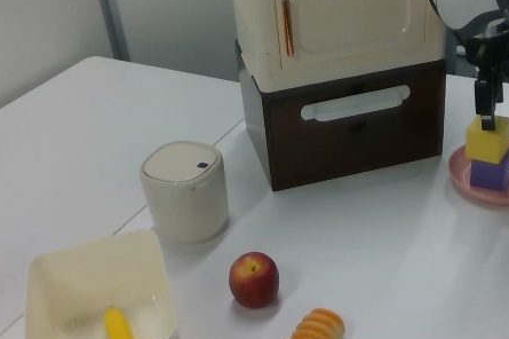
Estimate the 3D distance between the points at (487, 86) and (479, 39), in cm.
7.8
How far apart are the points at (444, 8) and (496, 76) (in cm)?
22.7
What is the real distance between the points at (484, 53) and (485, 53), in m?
0.002
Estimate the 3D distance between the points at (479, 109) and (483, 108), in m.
0.006
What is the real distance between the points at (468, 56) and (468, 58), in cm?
0.5
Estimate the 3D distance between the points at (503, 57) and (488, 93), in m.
0.063
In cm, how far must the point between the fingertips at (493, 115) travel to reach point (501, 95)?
4.7
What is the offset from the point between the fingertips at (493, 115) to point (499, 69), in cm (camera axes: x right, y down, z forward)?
-0.3, -7.6, -4.4
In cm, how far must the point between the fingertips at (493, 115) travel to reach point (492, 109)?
8.8
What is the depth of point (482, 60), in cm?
113.3
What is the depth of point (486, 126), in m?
1.176
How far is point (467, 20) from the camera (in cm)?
96.1
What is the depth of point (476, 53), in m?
1.132
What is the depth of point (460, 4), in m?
0.954
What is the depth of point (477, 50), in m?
1.128
